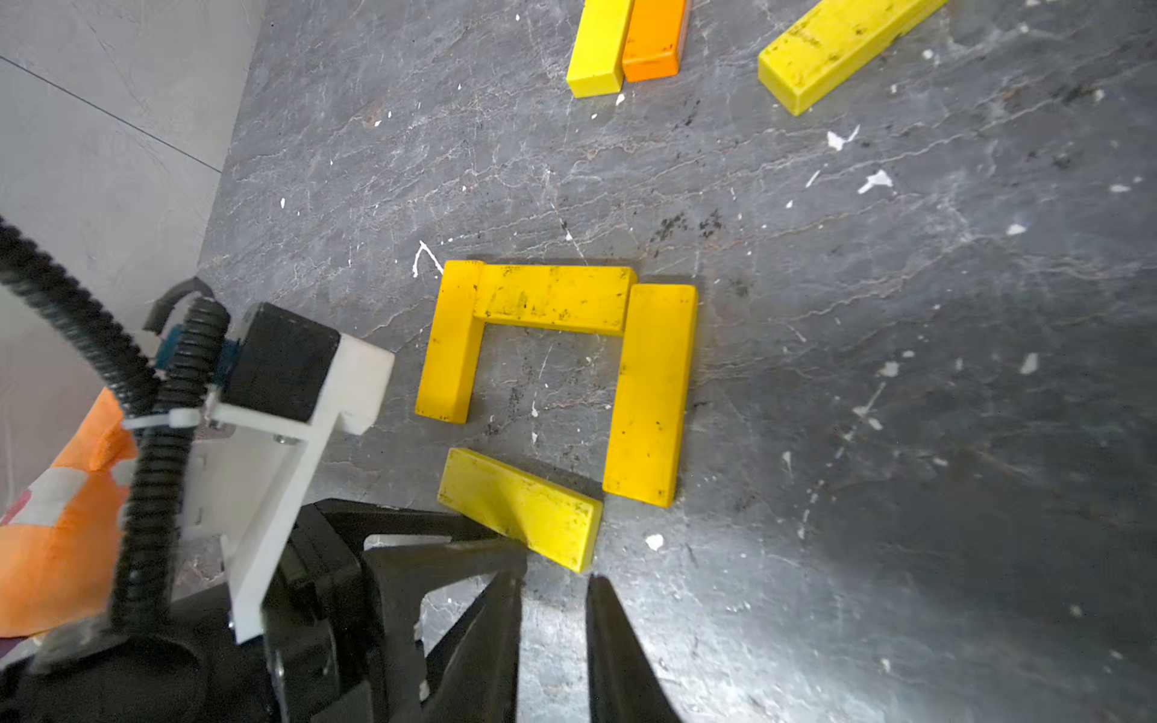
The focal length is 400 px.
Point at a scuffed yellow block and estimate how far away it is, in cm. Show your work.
Position in the image: (645, 445)
Edge pixels: (617, 388), (686, 397)
Apparent span = sqrt((686 - 617)**2 + (397 - 388)**2) = 70 px
Real span ~ 3.0 cm
Depth = focal length * real span / apparent span = 400 * 3.0 / 70 = 17.1 cm
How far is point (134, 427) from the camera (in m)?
0.109
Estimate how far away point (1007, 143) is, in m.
0.147
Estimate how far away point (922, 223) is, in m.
0.155
